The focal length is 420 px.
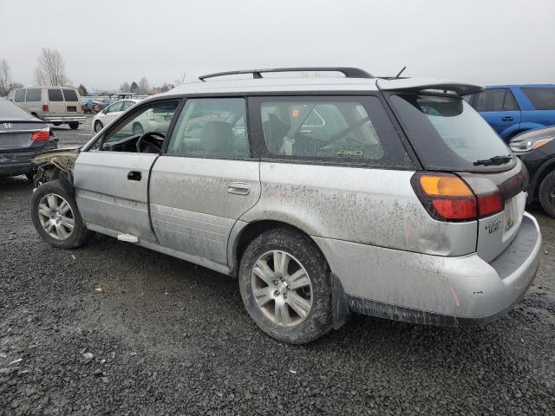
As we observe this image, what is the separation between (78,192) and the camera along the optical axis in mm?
4035

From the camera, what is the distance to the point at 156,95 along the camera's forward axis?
351 cm

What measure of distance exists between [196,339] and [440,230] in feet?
5.68

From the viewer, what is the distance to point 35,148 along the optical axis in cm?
712

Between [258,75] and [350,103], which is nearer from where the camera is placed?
[350,103]

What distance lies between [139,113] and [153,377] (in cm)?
229

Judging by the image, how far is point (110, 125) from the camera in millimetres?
3848

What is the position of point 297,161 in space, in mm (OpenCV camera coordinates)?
(122, -290, 2596)

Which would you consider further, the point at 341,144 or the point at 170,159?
the point at 170,159

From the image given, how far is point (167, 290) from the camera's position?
3506 mm

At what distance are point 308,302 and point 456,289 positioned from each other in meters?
0.90

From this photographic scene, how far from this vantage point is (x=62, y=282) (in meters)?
3.60

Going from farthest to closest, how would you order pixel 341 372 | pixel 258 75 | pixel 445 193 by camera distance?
1. pixel 258 75
2. pixel 341 372
3. pixel 445 193

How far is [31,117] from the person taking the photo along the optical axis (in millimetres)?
7555

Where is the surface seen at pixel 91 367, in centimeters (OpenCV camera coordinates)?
(-112, 95, 249)

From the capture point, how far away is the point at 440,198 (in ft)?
6.82

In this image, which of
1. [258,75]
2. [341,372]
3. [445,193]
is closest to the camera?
[445,193]

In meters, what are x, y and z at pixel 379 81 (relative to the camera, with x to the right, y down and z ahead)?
(0.62, -0.77, 2.53)

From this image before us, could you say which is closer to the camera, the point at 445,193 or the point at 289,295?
the point at 445,193

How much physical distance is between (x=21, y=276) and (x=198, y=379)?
7.53 ft

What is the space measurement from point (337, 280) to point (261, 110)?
4.14 feet

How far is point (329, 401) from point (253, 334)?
0.80m

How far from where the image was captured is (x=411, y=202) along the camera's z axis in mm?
2133
